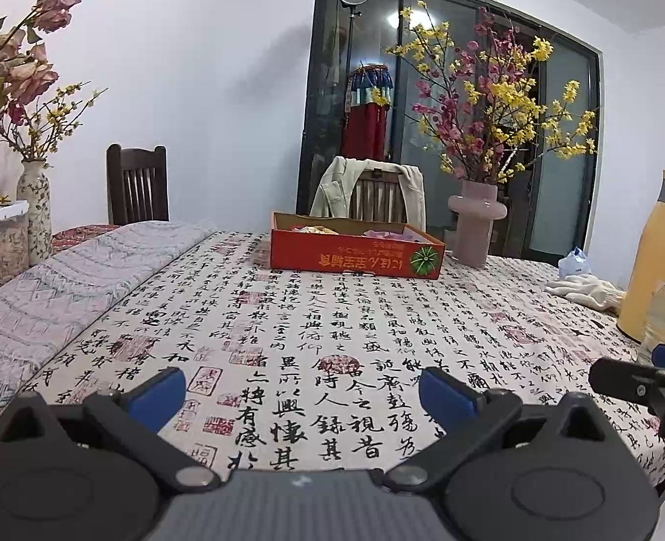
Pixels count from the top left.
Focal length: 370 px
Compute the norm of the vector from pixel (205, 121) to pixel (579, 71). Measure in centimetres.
280.2 cm.
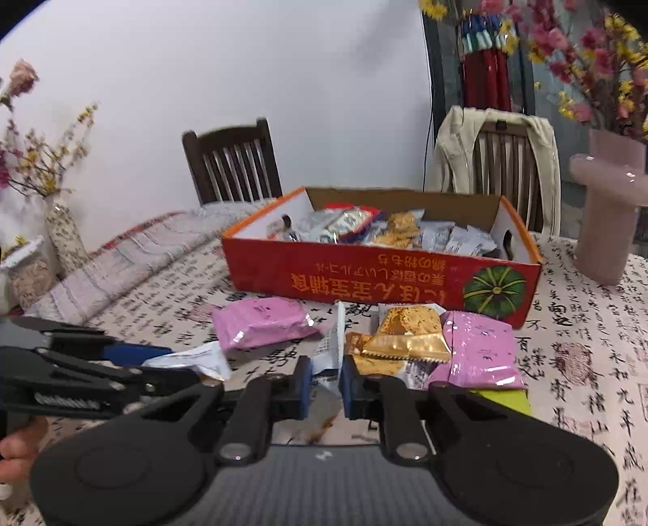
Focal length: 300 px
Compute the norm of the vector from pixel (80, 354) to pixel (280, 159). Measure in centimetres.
122.9 cm.
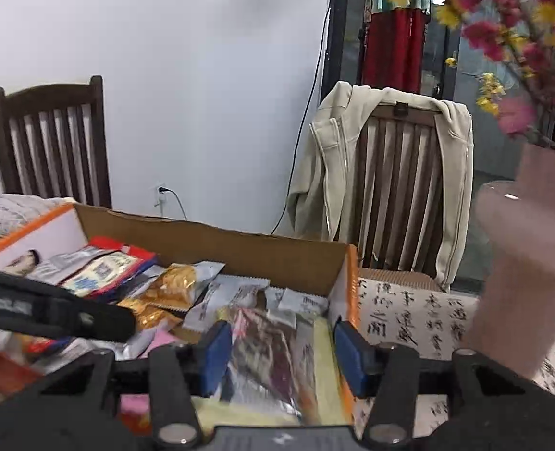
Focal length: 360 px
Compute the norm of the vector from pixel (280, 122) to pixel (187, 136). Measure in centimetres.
43.4 cm.
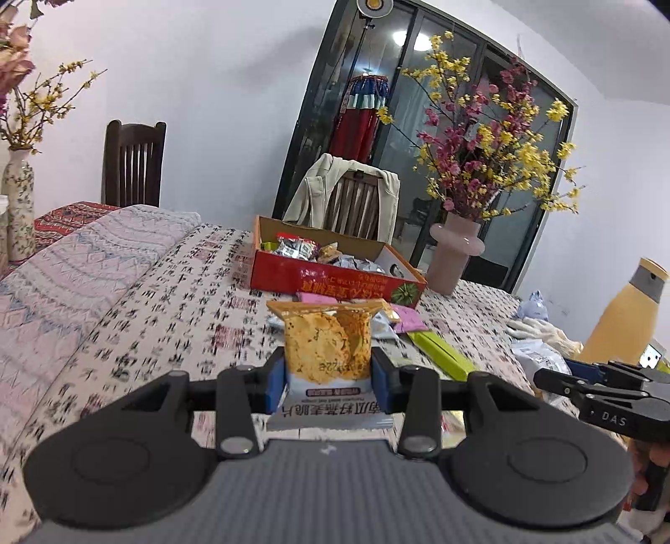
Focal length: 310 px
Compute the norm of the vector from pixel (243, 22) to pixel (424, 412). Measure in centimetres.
215.2 cm.
